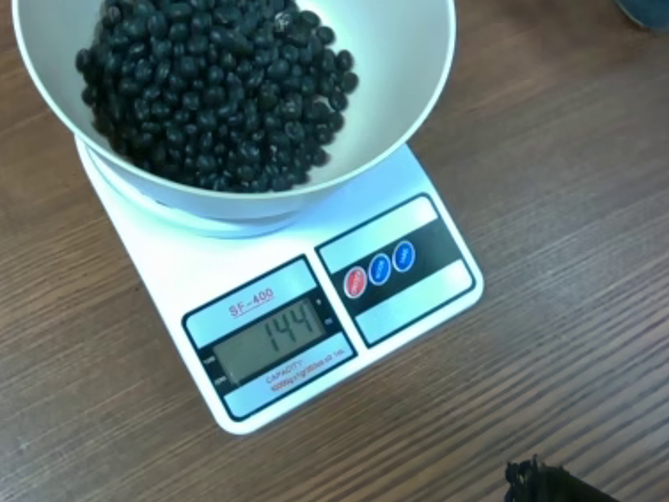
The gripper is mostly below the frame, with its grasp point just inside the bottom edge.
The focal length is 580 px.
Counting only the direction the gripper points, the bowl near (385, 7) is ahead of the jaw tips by 222 millimetres.
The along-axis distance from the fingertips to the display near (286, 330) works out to 165 millimetres.
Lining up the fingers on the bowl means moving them 58 millimetres to the right and 72 millimetres up.
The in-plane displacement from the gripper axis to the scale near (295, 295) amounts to 18 millimetres to the right and 53 millimetres down.
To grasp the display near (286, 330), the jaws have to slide right.
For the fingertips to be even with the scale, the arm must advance 176 millimetres.
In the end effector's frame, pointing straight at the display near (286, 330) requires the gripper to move down.
